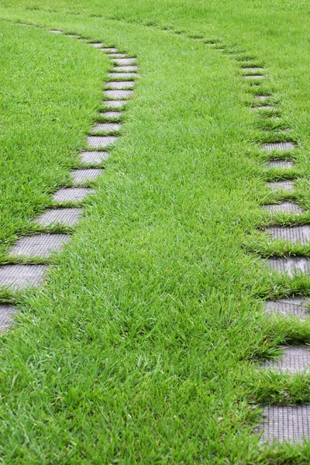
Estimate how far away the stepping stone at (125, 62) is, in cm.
600.4
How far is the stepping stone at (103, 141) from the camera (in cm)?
383.6
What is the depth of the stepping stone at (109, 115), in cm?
434.6
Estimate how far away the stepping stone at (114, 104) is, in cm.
458.6
